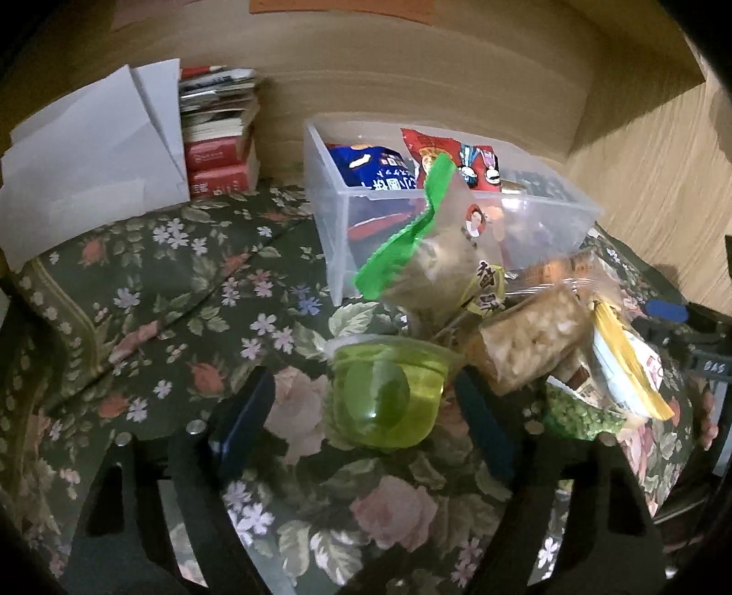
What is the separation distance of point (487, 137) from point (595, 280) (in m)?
0.23

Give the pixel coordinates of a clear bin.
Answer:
[546,219]

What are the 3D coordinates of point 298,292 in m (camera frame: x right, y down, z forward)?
(-0.043, -0.003, 0.177)

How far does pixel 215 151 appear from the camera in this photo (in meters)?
0.19

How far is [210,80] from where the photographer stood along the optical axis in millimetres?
148

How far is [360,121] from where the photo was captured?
0.23 metres

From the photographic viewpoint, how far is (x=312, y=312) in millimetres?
169

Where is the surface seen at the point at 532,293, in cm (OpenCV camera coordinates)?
(9.0, -0.2, 13.2)

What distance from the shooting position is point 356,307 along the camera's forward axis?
0.571 feet

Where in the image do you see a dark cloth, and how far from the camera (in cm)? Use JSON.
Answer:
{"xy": [151, 316], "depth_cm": 14.4}

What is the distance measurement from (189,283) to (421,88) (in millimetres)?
330

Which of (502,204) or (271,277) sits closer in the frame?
(502,204)

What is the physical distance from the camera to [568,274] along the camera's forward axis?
13.3 cm

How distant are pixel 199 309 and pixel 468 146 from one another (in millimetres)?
231

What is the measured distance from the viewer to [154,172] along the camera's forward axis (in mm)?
168

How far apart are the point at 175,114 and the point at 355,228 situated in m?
0.18

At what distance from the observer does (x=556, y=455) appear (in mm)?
53

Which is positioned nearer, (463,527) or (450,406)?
(463,527)

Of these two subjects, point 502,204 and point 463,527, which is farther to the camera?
point 502,204
